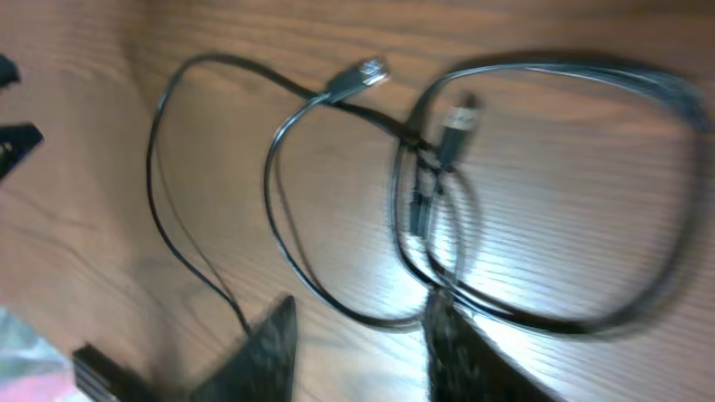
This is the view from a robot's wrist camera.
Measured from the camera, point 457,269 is 224 mm away.
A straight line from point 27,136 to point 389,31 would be 285 mm long.
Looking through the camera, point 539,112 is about 185 mm away.
